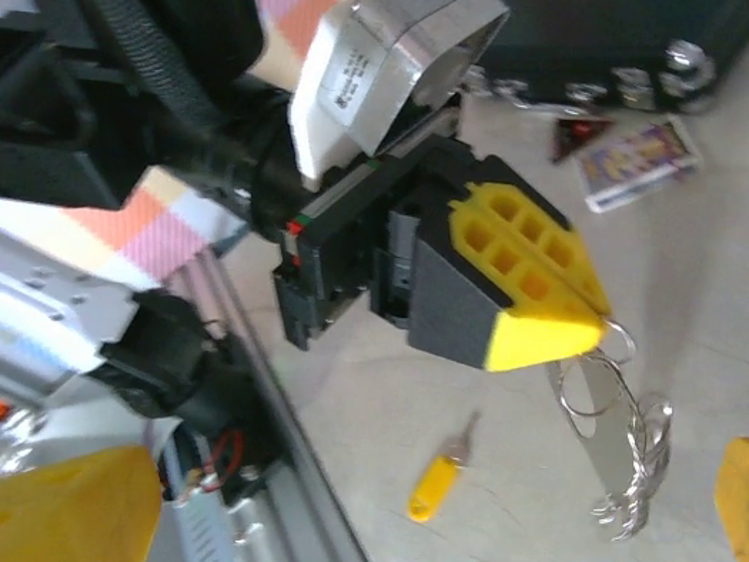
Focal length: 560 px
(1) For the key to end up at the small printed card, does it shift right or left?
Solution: Right.
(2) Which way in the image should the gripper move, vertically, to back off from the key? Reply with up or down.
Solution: Up.
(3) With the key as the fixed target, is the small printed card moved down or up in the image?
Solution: Down.
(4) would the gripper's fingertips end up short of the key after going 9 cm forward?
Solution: Yes.
